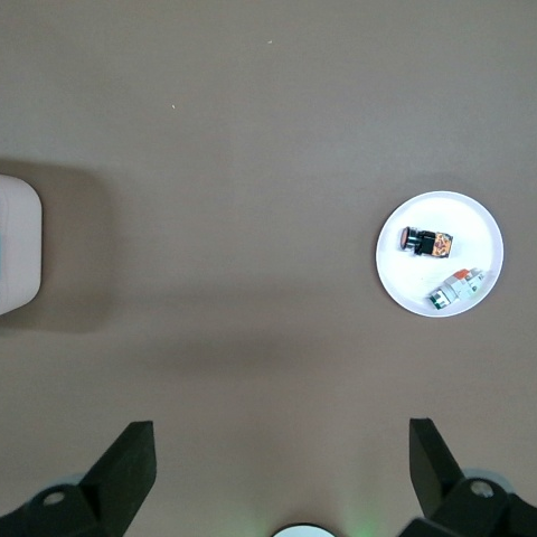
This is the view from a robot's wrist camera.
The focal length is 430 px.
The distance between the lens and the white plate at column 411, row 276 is 65.1 cm.
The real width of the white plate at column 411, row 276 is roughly 18.5 cm.
